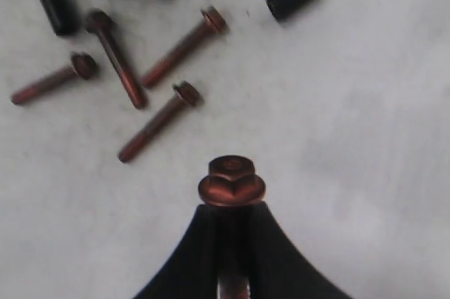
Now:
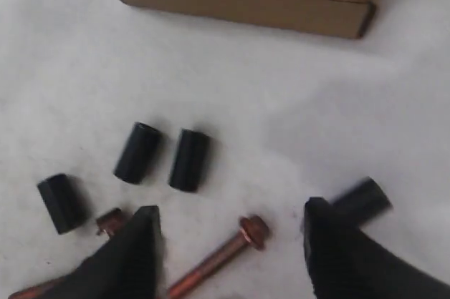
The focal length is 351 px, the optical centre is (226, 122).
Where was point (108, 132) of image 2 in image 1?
out of view
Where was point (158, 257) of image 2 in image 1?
on the gripper
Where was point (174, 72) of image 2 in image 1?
out of view
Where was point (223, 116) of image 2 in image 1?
out of view
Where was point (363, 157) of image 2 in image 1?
out of view
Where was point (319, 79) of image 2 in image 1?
out of view
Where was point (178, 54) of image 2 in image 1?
out of view
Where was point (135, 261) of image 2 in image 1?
on the gripper
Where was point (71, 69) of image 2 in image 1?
out of view
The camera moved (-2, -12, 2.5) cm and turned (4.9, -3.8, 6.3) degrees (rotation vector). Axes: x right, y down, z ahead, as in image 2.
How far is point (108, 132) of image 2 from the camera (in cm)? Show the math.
In image 1: out of view, so can't triangulate
Estimated depth ≈ 21.8 cm
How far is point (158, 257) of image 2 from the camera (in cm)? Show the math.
In image 1: it moves with the camera, so can't triangulate
Estimated depth ≈ 9.0 cm
